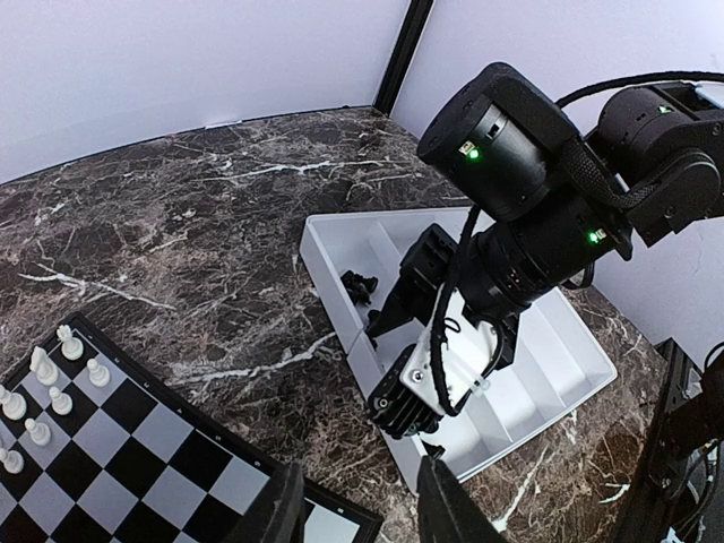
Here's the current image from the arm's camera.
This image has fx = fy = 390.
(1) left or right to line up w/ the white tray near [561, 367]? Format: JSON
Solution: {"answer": "right"}
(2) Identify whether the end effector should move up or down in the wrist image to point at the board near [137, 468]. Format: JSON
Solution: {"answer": "down"}
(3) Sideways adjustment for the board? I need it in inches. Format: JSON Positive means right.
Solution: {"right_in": -5.6}
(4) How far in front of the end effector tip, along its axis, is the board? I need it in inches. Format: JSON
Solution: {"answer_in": 2.8}
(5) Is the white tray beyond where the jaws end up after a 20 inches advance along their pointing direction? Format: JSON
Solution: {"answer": false}
